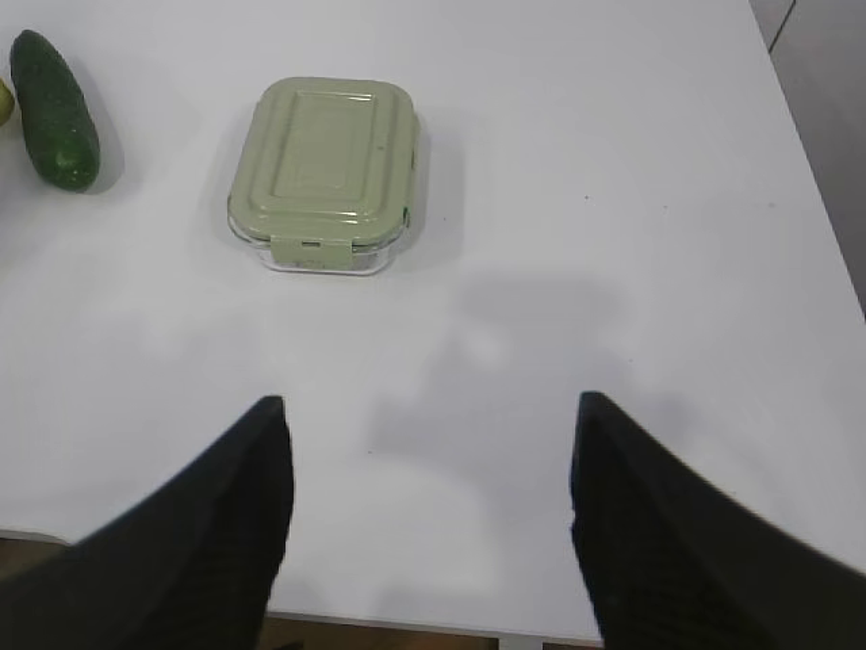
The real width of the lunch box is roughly 0.106 metres.
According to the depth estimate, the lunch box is 0.390 metres from the camera.
